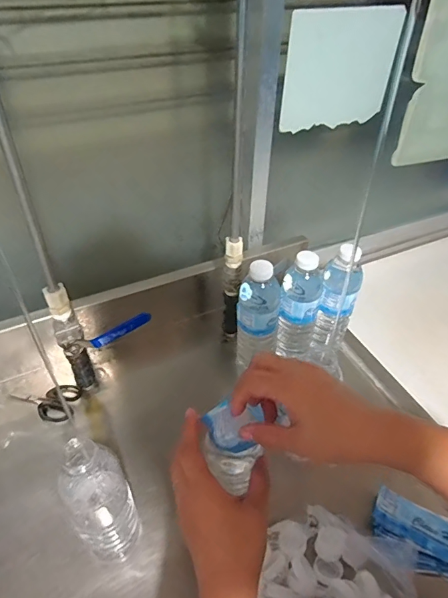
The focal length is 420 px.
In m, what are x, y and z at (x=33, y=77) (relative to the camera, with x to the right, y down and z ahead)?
(-0.311, -0.361, 0.682)

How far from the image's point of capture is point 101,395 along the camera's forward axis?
657mm

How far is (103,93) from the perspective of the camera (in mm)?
757

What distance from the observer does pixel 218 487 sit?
36.1cm

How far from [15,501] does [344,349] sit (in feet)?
1.742

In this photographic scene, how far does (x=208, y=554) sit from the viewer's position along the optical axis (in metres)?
0.338

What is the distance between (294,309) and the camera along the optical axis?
0.603 meters

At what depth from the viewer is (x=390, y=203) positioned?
1035 mm

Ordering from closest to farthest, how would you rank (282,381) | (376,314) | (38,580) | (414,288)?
(282,381), (38,580), (376,314), (414,288)

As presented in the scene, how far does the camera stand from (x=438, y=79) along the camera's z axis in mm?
736

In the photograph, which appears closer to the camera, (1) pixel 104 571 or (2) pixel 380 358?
(1) pixel 104 571

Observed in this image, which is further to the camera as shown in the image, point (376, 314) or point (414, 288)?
point (414, 288)

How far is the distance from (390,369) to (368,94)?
0.460 metres

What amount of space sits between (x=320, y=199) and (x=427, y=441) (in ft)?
1.975

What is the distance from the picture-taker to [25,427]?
24.04 inches

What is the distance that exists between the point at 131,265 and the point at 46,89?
325mm

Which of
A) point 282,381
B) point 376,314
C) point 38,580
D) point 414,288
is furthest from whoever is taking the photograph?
point 414,288

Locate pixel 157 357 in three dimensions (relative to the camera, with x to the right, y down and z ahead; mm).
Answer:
(-128, 112, 823)

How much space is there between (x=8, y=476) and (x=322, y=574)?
41.3cm

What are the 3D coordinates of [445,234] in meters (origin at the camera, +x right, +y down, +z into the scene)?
(0.553, -0.162, 1.025)

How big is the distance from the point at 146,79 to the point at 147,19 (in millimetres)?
96

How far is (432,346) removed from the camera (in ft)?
2.546

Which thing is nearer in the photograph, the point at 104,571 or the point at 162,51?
the point at 104,571
